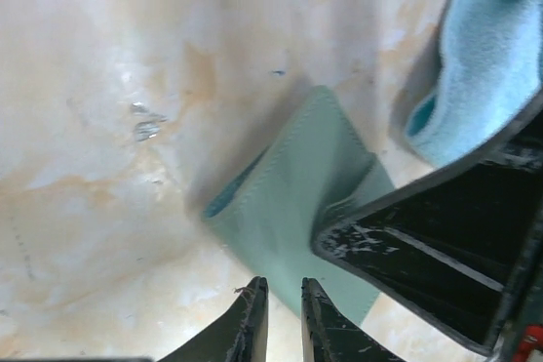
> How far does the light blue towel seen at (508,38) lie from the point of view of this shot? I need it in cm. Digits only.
21.2
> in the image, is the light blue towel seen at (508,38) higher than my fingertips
yes
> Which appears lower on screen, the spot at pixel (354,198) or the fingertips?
the fingertips
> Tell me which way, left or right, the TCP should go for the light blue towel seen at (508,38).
right
